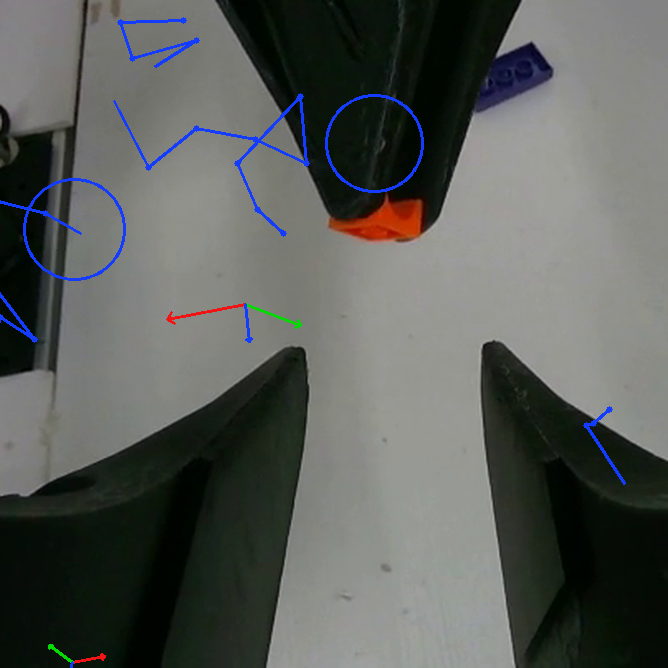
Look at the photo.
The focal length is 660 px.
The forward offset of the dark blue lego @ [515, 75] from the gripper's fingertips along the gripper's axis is 33.7 cm.
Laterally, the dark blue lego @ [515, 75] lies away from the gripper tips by 7.9 cm right.
